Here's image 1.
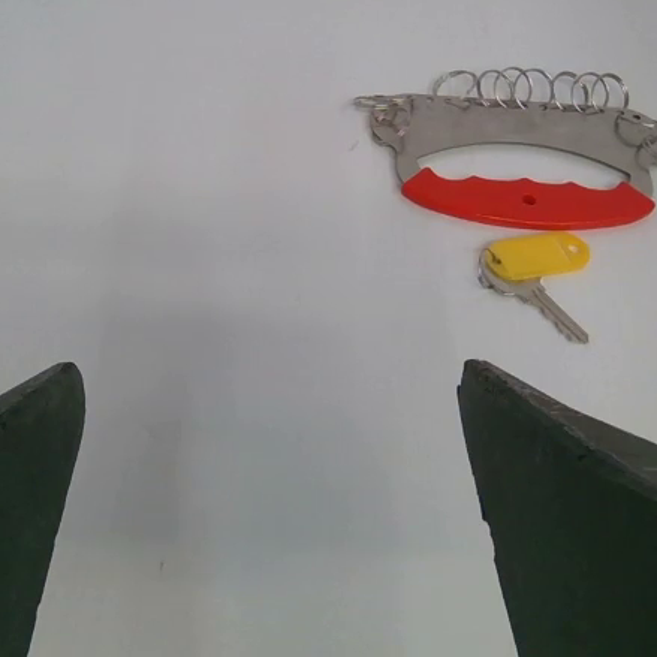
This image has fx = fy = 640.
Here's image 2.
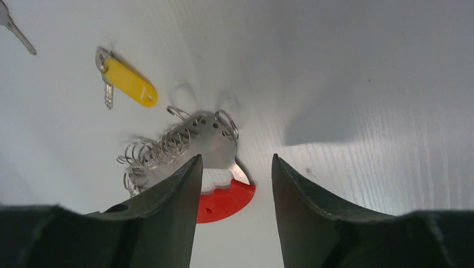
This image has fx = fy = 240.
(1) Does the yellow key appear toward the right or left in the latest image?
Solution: Left
